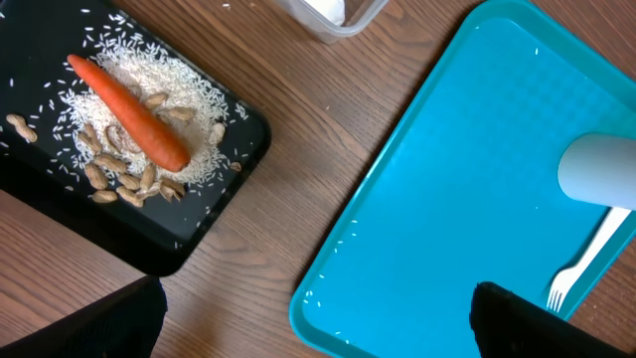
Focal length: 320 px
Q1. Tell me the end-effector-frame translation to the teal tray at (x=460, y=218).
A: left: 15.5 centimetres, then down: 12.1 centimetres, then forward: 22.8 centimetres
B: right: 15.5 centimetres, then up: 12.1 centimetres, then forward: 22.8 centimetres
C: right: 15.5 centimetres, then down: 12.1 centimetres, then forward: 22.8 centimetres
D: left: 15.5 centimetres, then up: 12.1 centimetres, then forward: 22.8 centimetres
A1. C

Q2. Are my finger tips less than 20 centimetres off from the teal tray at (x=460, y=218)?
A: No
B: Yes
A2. A

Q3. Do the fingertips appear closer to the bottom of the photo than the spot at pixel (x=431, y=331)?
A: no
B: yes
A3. A

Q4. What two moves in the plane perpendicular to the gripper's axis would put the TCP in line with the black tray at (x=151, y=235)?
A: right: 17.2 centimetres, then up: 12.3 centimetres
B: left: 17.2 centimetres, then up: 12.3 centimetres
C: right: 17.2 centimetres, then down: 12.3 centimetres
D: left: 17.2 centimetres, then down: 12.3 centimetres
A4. D

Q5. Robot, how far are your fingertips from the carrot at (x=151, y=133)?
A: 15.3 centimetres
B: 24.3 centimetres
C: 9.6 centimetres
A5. B

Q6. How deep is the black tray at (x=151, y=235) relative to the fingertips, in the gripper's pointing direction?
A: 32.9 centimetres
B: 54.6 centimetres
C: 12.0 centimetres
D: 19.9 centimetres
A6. D

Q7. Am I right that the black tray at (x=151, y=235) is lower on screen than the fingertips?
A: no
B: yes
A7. A

